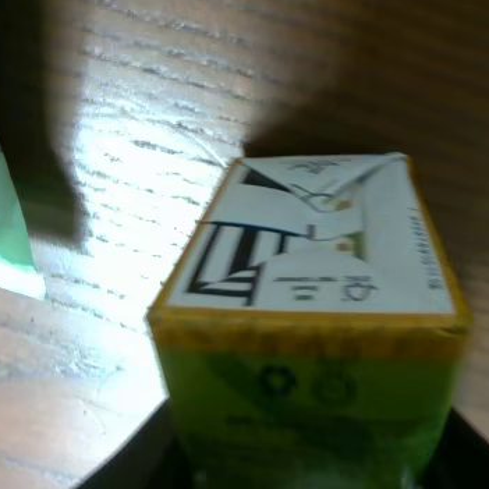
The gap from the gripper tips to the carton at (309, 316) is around 0.049 metres.
